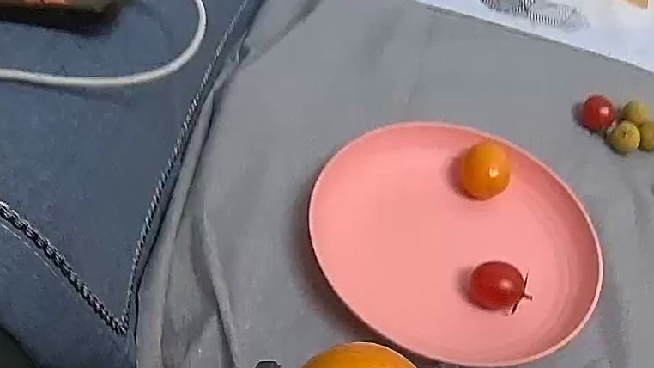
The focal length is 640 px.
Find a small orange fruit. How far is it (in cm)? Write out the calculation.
Position in the image: (484, 169)
Edge pixels: (482, 201), (487, 139)
Size in the image = √((487 − 482)² + (201 − 139)²) = 62 px
Actual size ≈ 4.4 cm
Distance from the camera = focal length × actual size / size in the image = 640 × 4.4 / 62 = 45.4 cm
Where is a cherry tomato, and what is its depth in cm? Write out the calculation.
Position in the image: (495, 285)
Edge pixels: (468, 282), (525, 290)
Size in the image = √((525 − 468)² + (290 − 282)²) = 58 px
Actual size ≈ 3.7 cm
Distance from the camera = focal length × actual size / size in the image = 640 × 3.7 / 58 = 40.8 cm
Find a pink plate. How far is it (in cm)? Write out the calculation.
Position in the image: (379, 234)
Edge pixels: (315, 180), (593, 311)
Size in the image = √((593 − 315)² + (311 − 180)²) = 307 px
Actual size ≈ 19.7 cm
Distance from the camera = focal length × actual size / size in the image = 640 × 19.7 / 307 = 41.1 cm
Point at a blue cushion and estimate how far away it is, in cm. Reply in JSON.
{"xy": [36, 131], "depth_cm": 25.5}
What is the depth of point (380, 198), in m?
0.435
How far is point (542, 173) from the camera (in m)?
0.454
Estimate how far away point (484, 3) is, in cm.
63.0
